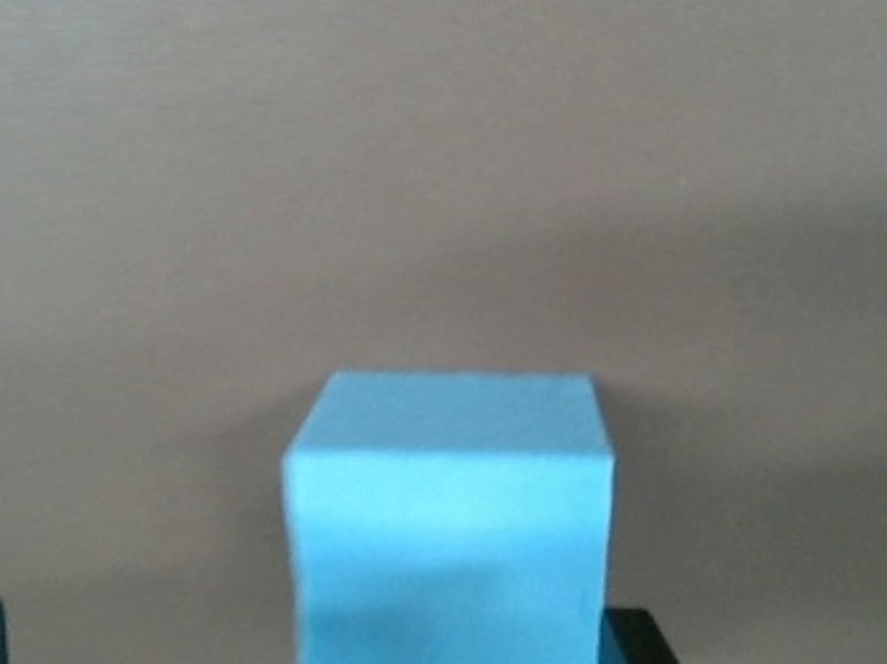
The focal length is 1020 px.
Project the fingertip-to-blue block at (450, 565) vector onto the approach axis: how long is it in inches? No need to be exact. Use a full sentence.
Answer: To be level with the blue block at (450, 565), the gripper must still advance 1 in.
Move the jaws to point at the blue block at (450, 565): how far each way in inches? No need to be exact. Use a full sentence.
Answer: In its own frame, the gripper should go toward the blue block at (450, 565) by 1 in right and 0 in up.
